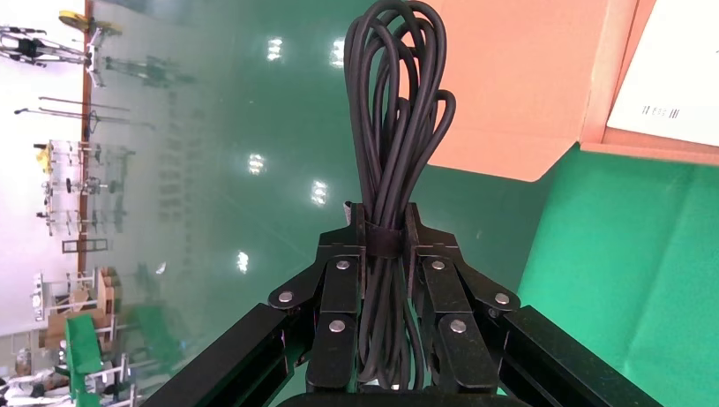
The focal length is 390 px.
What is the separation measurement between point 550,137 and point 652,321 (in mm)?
190

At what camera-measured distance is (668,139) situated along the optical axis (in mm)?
324

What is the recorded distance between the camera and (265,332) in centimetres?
9.4

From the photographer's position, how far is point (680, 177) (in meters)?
0.319

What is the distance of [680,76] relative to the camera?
31.6 centimetres

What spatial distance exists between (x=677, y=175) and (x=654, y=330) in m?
0.140

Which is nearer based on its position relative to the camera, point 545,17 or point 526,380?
point 526,380

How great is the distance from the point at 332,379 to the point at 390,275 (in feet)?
0.257

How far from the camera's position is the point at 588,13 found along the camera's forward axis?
329 mm

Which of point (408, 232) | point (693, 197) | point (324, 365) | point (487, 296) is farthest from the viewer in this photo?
point (693, 197)

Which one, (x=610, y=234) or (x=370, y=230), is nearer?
(x=370, y=230)

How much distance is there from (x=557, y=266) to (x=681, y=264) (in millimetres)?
103

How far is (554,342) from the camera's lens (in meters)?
0.091

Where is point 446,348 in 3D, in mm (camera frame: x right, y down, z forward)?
(20, 33, 86)

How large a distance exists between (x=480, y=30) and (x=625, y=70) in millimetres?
142

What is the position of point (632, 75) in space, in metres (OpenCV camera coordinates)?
(0.246, -0.115, 0.341)

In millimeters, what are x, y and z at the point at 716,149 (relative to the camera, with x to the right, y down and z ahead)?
(286, -43, 302)

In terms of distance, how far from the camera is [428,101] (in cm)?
14.1

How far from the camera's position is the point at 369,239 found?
0.503ft

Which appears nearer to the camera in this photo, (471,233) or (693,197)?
(693,197)

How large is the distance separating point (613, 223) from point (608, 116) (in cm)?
10.1

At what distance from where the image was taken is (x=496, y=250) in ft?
1.466

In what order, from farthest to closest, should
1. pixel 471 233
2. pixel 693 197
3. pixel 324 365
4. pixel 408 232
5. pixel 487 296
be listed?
pixel 471 233 → pixel 693 197 → pixel 408 232 → pixel 487 296 → pixel 324 365
